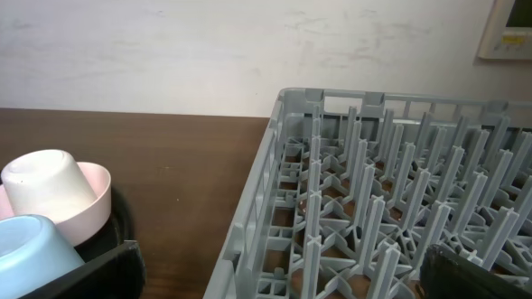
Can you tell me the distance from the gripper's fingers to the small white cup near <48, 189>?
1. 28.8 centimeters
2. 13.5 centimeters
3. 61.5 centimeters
1
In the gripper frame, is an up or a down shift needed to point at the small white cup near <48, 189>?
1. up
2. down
2
